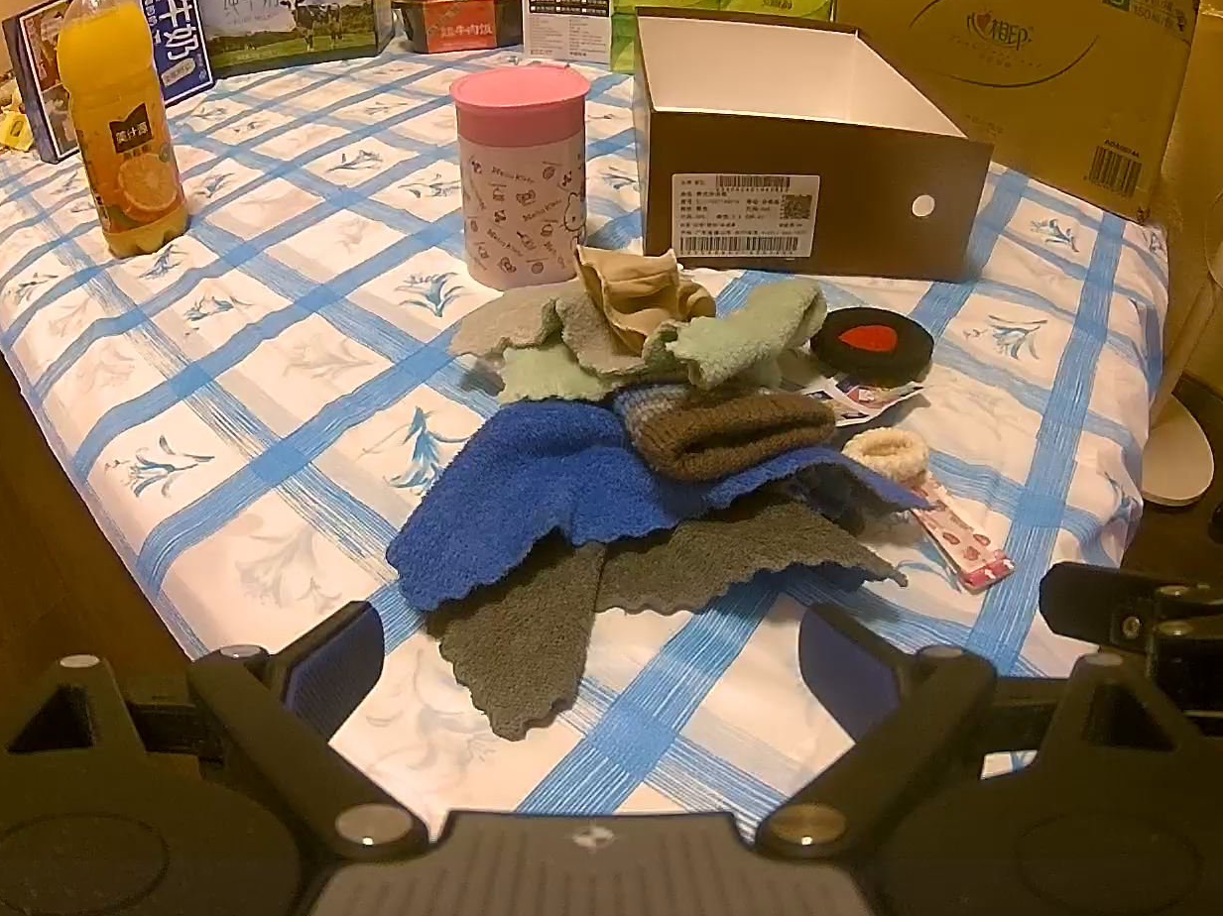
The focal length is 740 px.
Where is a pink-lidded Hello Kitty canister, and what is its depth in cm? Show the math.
Pixel: (520, 176)
Opposite edges: (460, 181), (585, 170)
Apparent span = sqrt((585 - 460)**2 + (181 - 170)**2) = 125 px
Physical span ~ 8.2 cm
Depth = focal length * physical span / apparent span = 740 * 8.2 / 125 = 48.5 cm
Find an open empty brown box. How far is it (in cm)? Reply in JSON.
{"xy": [810, 200], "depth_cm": 47.5}
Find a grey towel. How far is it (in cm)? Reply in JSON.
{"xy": [534, 637], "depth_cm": 29.8}
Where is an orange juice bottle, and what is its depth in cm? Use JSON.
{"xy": [120, 112], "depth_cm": 48.1}
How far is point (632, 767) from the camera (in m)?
0.268
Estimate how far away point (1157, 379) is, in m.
0.538
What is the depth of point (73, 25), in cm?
42.6
